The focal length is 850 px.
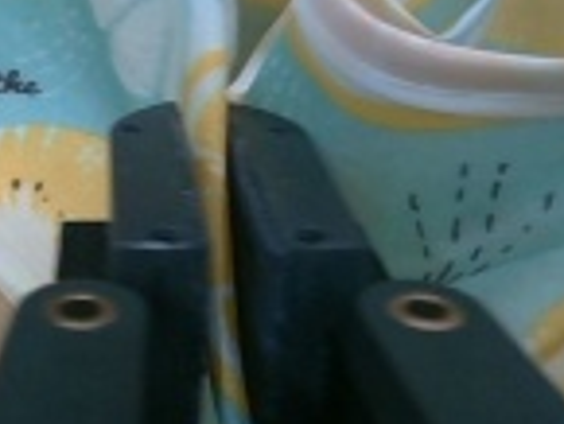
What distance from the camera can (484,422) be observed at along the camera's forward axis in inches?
2.38

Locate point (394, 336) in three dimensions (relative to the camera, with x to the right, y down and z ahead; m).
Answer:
(0.008, 0.009, 0.069)

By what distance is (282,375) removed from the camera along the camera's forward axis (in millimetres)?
80

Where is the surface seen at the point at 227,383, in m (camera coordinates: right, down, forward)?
(-0.006, 0.017, 0.087)

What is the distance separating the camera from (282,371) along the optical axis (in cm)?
8.0

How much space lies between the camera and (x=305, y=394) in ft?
0.265

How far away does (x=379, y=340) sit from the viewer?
0.068m

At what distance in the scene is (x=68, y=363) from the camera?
0.204 feet

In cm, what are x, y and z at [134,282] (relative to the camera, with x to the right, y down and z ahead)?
(-1.3, 0.6, 7.6)

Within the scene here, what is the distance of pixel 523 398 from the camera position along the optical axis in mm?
63

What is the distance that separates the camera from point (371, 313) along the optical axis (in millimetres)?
72

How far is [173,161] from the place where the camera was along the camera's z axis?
9.1 cm
